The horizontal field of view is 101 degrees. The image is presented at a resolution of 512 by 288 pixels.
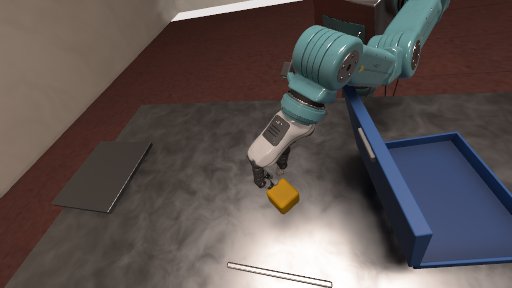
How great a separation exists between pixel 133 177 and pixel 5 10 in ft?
8.726

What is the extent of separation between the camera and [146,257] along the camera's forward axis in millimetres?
520

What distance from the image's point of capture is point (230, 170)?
2.073 feet

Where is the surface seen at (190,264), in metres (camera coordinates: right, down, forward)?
(-0.151, 0.278, 0.489)

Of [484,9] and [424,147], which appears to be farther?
[484,9]

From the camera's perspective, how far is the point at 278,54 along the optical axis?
2535 mm

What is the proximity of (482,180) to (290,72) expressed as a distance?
0.498 meters

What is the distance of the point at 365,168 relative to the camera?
1.798ft

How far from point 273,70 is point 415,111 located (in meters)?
1.882

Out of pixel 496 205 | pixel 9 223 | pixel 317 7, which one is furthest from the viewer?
pixel 9 223

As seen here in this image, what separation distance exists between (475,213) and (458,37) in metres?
2.503

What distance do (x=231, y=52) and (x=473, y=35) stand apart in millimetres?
2535

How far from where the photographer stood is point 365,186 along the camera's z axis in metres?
0.519

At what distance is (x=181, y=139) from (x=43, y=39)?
269.0cm

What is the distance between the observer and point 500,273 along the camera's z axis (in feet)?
1.225

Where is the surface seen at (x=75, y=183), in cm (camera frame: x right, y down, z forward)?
(-60.6, 13.3, 71.0)

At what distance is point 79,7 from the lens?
255.9cm

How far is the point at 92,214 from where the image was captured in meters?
0.635

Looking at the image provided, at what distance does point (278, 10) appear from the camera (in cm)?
337.4

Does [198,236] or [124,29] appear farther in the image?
[124,29]

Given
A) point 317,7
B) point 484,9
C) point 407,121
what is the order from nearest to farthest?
point 407,121 < point 317,7 < point 484,9

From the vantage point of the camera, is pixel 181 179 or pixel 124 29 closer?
pixel 181 179

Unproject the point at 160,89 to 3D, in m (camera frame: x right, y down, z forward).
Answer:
(-1.169, -0.667, 2.590)
